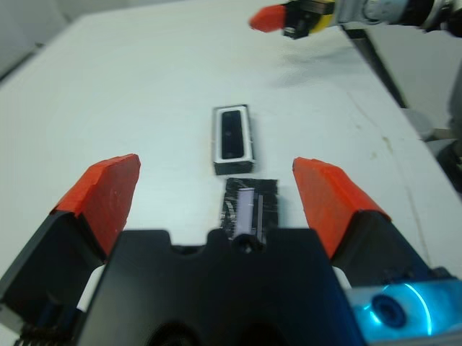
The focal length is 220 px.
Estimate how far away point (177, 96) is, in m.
0.41
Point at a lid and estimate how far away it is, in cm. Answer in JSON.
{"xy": [249, 209], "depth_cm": 22.0}
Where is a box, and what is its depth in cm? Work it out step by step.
Location: (216, 155)
Edge pixels: (212, 141), (251, 138)
Apparent span = √((251 − 212)² + (141 − 138)²) = 39 px
Real span ≈ 5.3 cm
Distance = focal length × real span ÷ apparent span = 220 × 5.3 ÷ 39 = 29.9 cm
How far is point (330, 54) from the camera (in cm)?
42.7
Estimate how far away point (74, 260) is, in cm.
7.4
